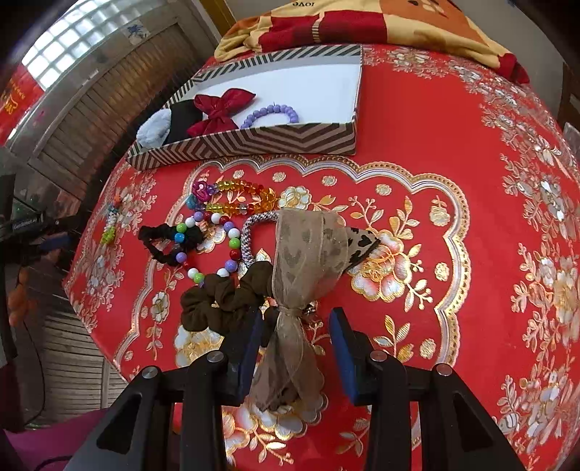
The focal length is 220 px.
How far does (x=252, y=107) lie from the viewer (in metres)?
0.246

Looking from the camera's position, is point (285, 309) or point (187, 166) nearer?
point (285, 309)

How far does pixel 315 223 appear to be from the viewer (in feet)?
0.368

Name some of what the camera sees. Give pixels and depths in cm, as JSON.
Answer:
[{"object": "box", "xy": [254, 141], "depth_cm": 18.6}, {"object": "ribbon", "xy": [290, 326], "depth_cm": 10.9}]

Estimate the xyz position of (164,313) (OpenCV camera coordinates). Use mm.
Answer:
(-118, 52, 178)

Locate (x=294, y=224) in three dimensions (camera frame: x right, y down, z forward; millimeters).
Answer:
(1, -17, 115)

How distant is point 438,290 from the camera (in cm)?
12.5

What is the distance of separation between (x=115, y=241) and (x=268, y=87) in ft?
1.027

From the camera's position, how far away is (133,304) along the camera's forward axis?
0.195 meters

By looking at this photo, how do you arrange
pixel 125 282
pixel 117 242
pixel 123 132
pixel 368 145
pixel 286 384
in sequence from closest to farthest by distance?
pixel 286 384 < pixel 368 145 < pixel 125 282 < pixel 117 242 < pixel 123 132

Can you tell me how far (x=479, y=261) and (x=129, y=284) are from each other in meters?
0.335

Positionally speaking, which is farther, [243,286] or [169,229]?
[169,229]

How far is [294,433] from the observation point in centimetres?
11.7

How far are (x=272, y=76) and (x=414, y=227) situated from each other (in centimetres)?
32.1

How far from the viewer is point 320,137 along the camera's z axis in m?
0.164

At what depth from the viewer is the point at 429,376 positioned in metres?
0.063

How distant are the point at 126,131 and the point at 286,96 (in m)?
0.500

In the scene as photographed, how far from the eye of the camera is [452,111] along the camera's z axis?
0.168m
